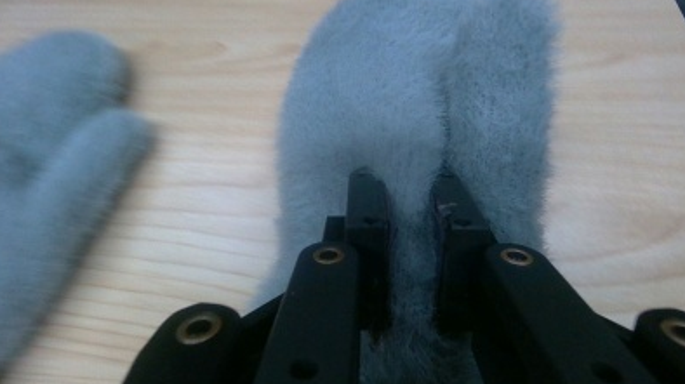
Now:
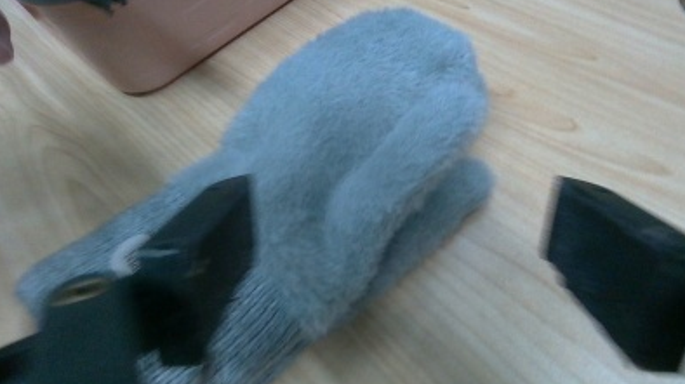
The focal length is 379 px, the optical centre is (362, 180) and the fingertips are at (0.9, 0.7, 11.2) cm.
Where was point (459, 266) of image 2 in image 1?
[146, 215]
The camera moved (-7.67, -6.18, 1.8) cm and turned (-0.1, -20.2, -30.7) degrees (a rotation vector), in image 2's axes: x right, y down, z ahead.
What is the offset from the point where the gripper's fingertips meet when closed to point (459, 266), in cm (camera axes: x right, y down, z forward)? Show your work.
In image 1: (146, 215)
Lens distortion: small
With the camera's turn undone = (146, 215) rotated by (0.1, 20.2, 30.7) degrees = (304, 141)
Parallax in x = 304 - 459 = -155 px
Pixels from centre = 304 - 362 = -58 px
Depth = (focal length * move right - pixels from centre * move ahead) / parallax = (379 * (-7.67) - (-58) * 1.8) / (-155) = (-2906.93 - (-104.4)) / (-155) = -2802.53 / (-155) = 18.1 cm
Right of the camera = (x - centre x) * depth / focal length = (459 - 362) * 18.1 / 379 = 4.6 cm
Down from the camera = (y - centre y) * depth / focal length = (266 - 180) * 18.1 / 379 = 4.1 cm
From the fingertips = (right, down, depth) - fingertips = (4.6, 4.1, 18.1) - (0.9, 0.7, 11.2) = (3.7, 3.4, 6.9) cm
Is that point where the fingertips would close? no
